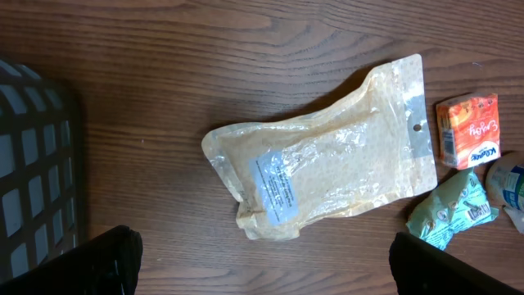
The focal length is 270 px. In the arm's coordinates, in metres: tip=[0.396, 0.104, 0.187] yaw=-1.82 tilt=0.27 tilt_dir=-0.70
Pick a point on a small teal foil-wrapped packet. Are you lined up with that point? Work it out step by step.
Small teal foil-wrapped packet: at (455, 209)
Spot straight below the gripper: (241, 147)
Error right in the picture: about 0.236 m
Error up in the picture: about -0.074 m
Picture right, in the arm's axes = (cos(yaw), sin(yaw)) = (cos(-1.82), sin(-1.82)) = (-0.247, -0.969)
Picture up, in the arm's axes = (-sin(yaw), cos(yaw)) = (0.969, -0.247)
Move = error right * picture right + error up * picture up = 0.236 * (-0.247, -0.969) + (-0.074) * (0.969, -0.247) = (-0.130, -0.210) m
Goal = tip + move = (0.396, 0.104) + (-0.130, -0.210) = (0.266, -0.106) m
Distance to move = sqrt((-0.130)^2 + (-0.210)^2) = 0.247 m
Lined up (within 0.02 m)? 0.247 >= 0.02, so no
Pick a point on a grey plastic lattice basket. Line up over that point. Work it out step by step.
Grey plastic lattice basket: at (42, 214)
Spot straight below the gripper: (241, 147)
Error right in the picture: about -0.144 m
Error up in the picture: about -0.034 m
Picture right, in the arm's axes = (cos(yaw), sin(yaw)) = (cos(-1.82), sin(-1.82)) = (-0.247, -0.969)
Picture up, in the arm's axes = (-sin(yaw), cos(yaw)) = (0.969, -0.247)
Move = error right * picture right + error up * picture up = -0.144 * (-0.247, -0.969) + (-0.034) * (0.969, -0.247) = (0.003, 0.148) m
Goal = tip + move = (0.396, 0.104) + (0.003, 0.148) = (0.399, 0.252) m
Distance to move = sqrt(0.003^2 + 0.148^2) = 0.148 m
Lined up to begin with (within 0.02 m)? 0.148 >= 0.02, so no
